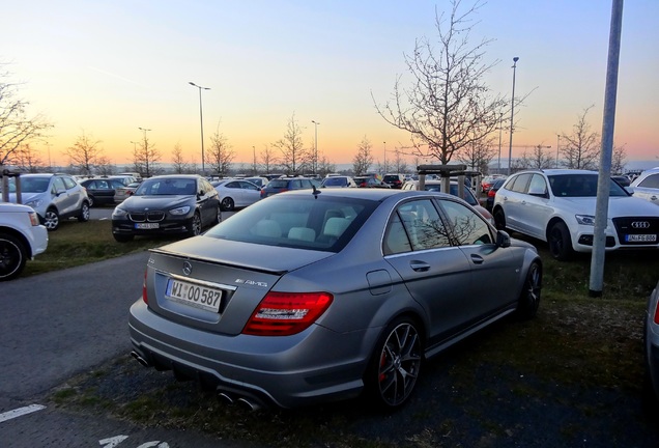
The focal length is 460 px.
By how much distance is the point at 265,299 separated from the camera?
2.72 meters

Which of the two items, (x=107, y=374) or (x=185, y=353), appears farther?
(x=107, y=374)

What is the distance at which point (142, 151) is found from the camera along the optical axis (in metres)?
55.2

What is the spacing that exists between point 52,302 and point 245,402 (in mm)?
4689

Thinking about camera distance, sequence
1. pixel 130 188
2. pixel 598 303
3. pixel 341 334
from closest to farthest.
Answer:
pixel 341 334
pixel 598 303
pixel 130 188

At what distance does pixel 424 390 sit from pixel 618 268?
6.45 metres

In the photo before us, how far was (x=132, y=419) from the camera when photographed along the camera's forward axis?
127 inches

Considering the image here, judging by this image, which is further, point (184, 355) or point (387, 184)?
point (387, 184)

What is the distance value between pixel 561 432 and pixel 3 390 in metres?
4.16

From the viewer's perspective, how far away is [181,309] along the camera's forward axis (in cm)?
307

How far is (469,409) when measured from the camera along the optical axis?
335cm

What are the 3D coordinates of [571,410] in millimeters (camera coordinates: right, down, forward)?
(1748, 1344, 3340)

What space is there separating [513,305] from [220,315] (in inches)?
135

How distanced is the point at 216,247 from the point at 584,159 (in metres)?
36.4

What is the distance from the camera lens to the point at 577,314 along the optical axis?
18.2 ft

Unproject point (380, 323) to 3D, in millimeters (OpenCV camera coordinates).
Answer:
(338, 652, 3047)

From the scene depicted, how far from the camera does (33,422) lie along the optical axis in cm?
319

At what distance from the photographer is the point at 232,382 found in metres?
2.72

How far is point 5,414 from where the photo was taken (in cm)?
329

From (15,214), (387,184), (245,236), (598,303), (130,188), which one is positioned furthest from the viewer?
(387,184)

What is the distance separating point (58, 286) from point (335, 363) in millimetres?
5865

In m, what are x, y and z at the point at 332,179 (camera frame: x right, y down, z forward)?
(0.14, -2.45, 25.77)

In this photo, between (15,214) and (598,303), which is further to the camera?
(15,214)
